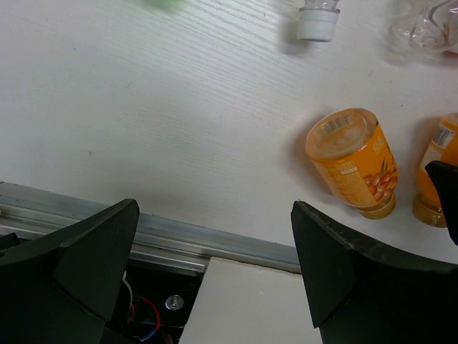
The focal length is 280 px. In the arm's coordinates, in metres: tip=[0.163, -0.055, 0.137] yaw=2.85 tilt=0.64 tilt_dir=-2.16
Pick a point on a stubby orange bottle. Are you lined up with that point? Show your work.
Stubby orange bottle: at (347, 147)
Spot straight below the gripper: (190, 156)
Offset right in the picture ≈ 0.123 m
Offset up in the picture ≈ 0.016 m
Picture right, in the arm's axes = (cos(yaw), sin(yaw)) = (cos(2.85), sin(2.85)) = (-0.958, 0.287)
Picture up, in the arm's axes = (-sin(yaw), cos(yaw)) = (-0.287, -0.958)
Move = offset right · picture right + offset up · picture up = 0.123 · (-0.958, 0.287) + 0.016 · (-0.287, -0.958) = (-0.122, 0.020) m
Goal = tip + move = (0.163, -0.055) + (-0.122, 0.020) = (0.041, -0.035) m
Length of the move = √((-0.122)² + 0.020²) = 0.124 m
Lined up (within 0.02 m)? 0.124 ≥ 0.02, so no
